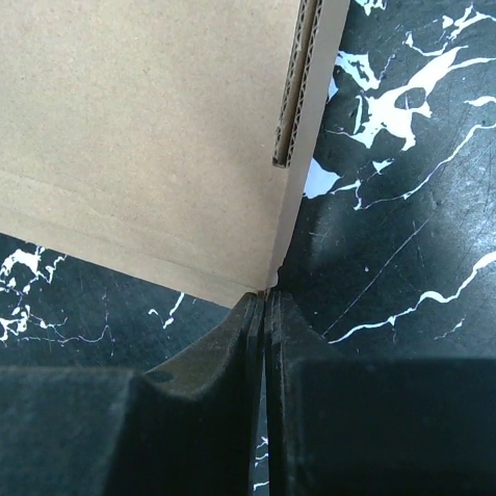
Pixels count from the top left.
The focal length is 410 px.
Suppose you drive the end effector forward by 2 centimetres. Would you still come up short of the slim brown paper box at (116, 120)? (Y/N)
Y
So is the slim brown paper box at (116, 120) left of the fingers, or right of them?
left
